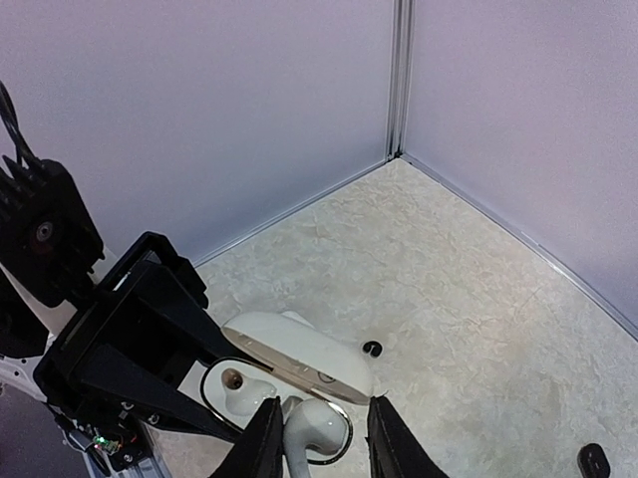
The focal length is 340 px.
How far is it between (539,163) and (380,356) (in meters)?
0.43

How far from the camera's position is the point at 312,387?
0.10m

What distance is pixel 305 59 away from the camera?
53.1 cm

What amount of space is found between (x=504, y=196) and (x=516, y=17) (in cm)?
34.6

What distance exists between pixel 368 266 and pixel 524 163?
1.138ft

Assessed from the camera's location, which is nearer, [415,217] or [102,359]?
[102,359]

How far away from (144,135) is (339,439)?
0.49m

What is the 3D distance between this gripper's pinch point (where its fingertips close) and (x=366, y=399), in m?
0.01

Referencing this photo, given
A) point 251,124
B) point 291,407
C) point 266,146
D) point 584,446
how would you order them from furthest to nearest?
point 266,146
point 251,124
point 584,446
point 291,407

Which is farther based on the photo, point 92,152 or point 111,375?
point 92,152

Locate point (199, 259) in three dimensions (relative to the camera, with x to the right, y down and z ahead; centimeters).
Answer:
(-23.4, 4.2, 63.3)

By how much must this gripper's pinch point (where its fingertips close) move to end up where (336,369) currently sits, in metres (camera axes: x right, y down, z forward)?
(0.003, -0.014, 0.002)

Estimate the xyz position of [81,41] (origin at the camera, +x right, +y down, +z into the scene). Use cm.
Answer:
(-30.1, -24.7, 30.4)

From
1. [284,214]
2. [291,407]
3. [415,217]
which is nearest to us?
[291,407]

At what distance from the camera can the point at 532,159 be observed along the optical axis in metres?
0.52

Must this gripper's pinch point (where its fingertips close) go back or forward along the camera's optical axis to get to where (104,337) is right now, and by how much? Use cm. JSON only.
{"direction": "forward", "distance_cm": 3.1}

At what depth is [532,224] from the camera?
577mm

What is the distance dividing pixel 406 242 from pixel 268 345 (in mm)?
527

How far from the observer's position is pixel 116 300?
0.13 metres

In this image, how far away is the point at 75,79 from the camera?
0.33 meters

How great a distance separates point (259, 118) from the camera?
552 mm

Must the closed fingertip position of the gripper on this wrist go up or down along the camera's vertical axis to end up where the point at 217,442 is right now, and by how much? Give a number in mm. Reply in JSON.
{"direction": "down", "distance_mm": 221}

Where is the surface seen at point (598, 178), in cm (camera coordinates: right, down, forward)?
(44.9, -9.5, 41.6)

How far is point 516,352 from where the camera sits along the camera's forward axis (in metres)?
0.44

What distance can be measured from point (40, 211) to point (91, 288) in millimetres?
61

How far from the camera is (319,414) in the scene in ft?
0.29

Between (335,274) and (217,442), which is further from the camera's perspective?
(335,274)
